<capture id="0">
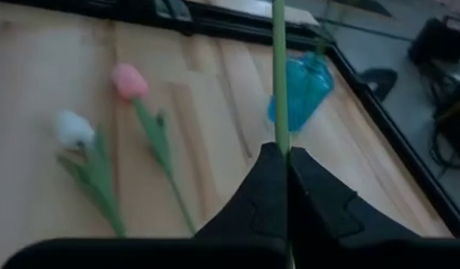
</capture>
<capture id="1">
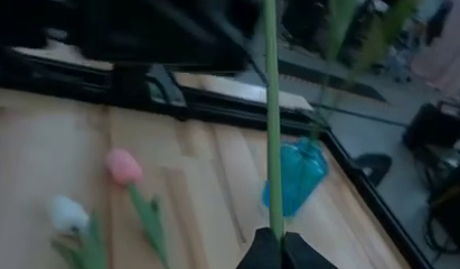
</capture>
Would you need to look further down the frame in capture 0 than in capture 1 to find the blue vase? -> No.
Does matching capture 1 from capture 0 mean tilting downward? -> No.
